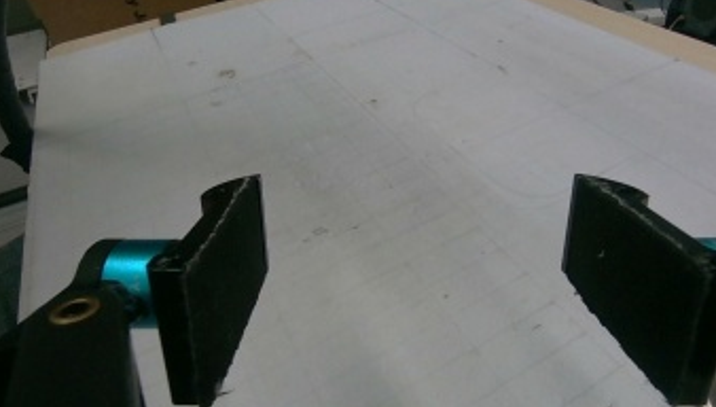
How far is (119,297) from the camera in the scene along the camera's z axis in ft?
0.220

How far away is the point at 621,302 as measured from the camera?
84mm

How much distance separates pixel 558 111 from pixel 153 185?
0.979ft

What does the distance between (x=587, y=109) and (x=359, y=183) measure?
0.184 meters

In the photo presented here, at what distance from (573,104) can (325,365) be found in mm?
266

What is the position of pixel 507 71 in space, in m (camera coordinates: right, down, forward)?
(0.129, -0.115, 0.391)

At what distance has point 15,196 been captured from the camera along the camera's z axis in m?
1.484

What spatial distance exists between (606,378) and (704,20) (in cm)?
161.6

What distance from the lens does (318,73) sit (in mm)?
425

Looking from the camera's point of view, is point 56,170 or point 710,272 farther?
point 56,170

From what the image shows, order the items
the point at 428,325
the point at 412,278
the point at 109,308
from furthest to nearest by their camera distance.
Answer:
the point at 412,278 → the point at 428,325 → the point at 109,308

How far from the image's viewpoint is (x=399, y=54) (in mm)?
436

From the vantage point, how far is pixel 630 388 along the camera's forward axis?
0.186 metres

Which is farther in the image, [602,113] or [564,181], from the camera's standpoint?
[602,113]

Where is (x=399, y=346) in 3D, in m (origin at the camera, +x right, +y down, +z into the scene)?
(0.019, 0.065, 0.212)

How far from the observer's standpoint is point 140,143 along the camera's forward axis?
367 mm

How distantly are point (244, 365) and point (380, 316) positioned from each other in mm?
67

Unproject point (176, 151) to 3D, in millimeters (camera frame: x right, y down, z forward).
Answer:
(-138, -40, 352)

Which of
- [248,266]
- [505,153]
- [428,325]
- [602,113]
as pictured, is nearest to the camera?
[248,266]

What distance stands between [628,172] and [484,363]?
0.538 ft

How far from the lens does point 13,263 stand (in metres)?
0.421

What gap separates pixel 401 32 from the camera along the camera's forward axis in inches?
18.69

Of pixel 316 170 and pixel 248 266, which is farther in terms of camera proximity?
pixel 316 170
